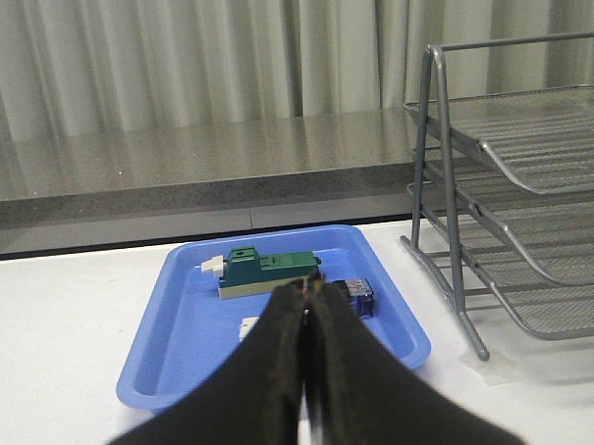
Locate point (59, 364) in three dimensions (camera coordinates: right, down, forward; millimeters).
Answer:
(-236, 140, 491)

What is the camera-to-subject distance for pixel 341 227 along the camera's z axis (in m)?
0.679

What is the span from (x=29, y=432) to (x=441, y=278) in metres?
0.414

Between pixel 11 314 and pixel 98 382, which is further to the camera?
pixel 11 314

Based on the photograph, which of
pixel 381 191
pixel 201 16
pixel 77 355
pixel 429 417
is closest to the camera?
pixel 429 417

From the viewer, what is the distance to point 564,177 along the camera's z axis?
1.312 feet

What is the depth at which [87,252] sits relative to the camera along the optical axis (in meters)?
0.763

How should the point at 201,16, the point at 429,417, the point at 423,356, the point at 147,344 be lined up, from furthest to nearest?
the point at 201,16
the point at 147,344
the point at 423,356
the point at 429,417

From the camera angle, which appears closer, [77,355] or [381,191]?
[77,355]

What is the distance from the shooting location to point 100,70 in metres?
1.281

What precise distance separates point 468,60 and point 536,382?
1078mm

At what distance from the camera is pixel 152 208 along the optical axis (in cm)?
74.5

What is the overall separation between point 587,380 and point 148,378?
36.5cm

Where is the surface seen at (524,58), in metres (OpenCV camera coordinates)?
(0.615, -0.444, 1.286)

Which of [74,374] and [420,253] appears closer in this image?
[74,374]

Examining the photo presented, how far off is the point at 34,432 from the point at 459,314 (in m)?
0.386

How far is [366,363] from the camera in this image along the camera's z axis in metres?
0.082

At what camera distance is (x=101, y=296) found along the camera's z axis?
61.8cm

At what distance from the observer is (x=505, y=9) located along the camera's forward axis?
122.6 centimetres

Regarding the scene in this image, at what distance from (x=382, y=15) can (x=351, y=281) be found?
3.085ft

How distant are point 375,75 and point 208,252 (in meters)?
0.813

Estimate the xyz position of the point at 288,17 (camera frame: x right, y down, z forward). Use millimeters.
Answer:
(-23, -529, 1226)

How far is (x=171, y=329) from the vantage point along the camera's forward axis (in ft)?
1.690
